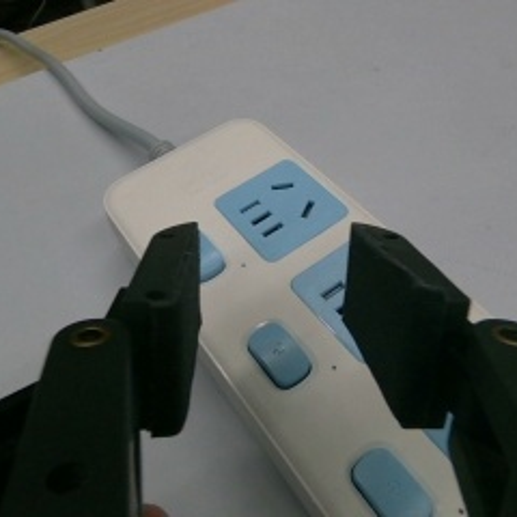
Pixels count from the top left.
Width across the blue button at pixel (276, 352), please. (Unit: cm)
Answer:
about 1.1 cm
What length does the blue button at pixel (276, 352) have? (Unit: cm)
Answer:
about 1.8 cm
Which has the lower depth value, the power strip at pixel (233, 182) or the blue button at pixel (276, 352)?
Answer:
the blue button
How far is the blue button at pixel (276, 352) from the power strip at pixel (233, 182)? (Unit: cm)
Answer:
about 6.6 cm
